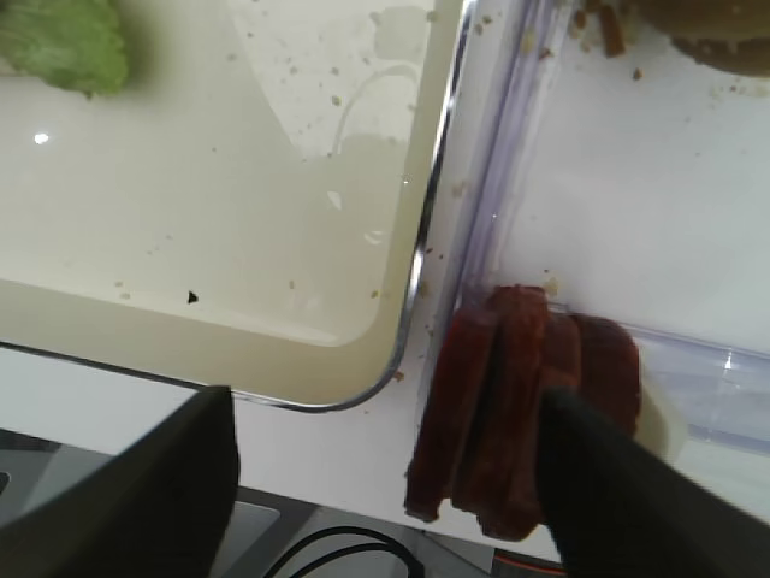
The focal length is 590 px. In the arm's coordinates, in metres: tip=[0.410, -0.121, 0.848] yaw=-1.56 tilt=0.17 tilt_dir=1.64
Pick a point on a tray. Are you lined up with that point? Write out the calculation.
Tray: pixel (214, 223)
Spot straight below the gripper: (420, 307)
Offset right in the image ~ -0.071 m
Offset up in the image ~ 0.016 m
Image right, in the arm's axes = (cos(yaw), sin(yaw)) = (cos(-1.56), sin(-1.56)) = (0.011, -1.000)
Image up, in the arm's axes = (-sin(yaw), cos(yaw)) = (1.000, 0.011)
Move = offset right * image right + offset up * image up = -0.071 * (0.011, -1.000) + 0.016 * (1.000, 0.011) = (0.015, 0.071) m
New position = tip + move = (0.410, -0.121) + (0.015, 0.071) = (0.425, -0.050) m
Length of the move = sqrt(0.015**2 + 0.071**2) = 0.073 m
Lined up (within 0.02 m)? 0.073 >= 0.02, so no
